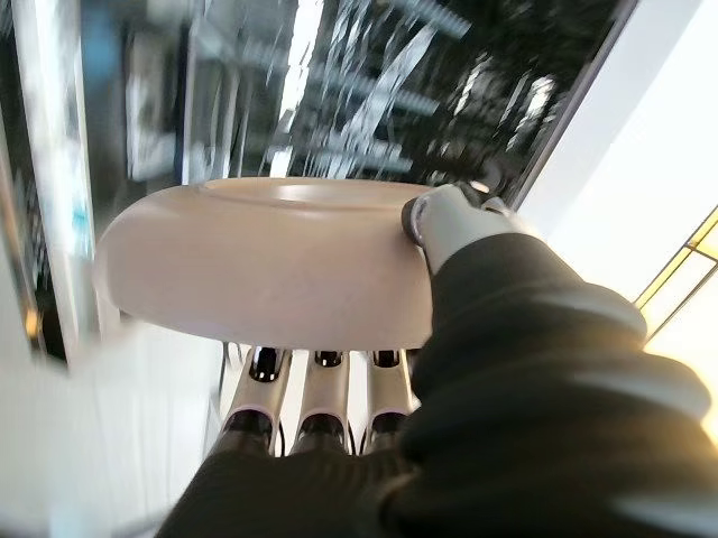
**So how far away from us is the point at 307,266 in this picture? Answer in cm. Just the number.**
10.7

